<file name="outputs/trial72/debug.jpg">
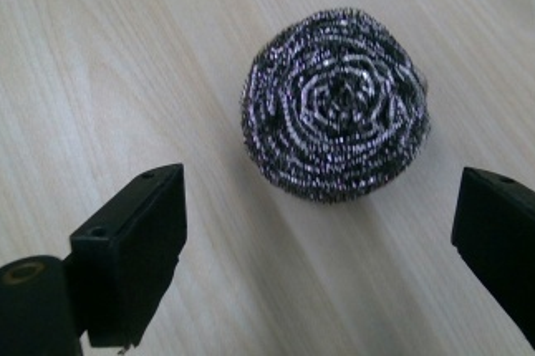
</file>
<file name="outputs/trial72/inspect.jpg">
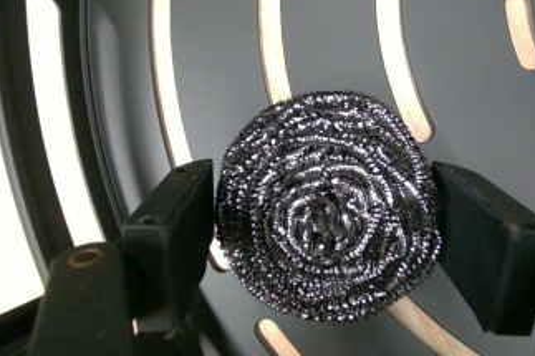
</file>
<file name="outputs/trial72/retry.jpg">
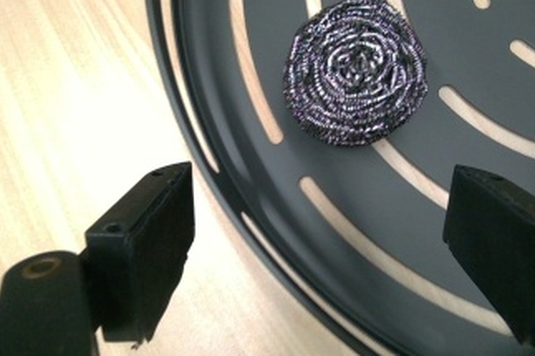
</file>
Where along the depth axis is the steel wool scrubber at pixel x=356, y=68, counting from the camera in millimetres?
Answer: 139 millimetres
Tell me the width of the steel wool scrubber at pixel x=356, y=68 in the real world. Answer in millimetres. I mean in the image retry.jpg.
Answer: 57 millimetres
